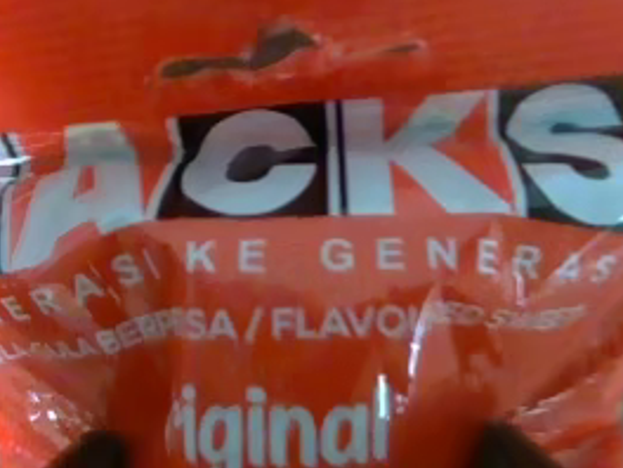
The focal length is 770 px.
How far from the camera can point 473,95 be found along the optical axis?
0.078 m

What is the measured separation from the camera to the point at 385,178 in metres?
0.076

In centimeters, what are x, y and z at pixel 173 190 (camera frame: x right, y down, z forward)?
(-1.4, -0.4, 7.7)

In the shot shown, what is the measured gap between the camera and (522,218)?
7.7cm

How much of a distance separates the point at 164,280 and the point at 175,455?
1.8 cm

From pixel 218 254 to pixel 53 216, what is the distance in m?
0.018

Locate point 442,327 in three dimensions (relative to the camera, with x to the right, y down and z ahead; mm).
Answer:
(13, 9, 78)

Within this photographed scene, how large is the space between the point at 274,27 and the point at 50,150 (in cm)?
2.7

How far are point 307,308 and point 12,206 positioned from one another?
33 millimetres

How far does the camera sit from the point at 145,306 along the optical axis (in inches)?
3.06

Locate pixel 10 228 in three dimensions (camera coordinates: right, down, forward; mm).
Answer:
(-32, -1, 79)

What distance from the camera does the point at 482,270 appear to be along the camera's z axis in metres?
0.078

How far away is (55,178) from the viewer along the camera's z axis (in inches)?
3.13

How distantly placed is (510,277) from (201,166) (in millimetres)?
33

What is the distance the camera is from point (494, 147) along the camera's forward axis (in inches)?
3.04

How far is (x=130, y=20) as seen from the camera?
2.94 inches

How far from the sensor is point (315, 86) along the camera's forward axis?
7.8 centimetres
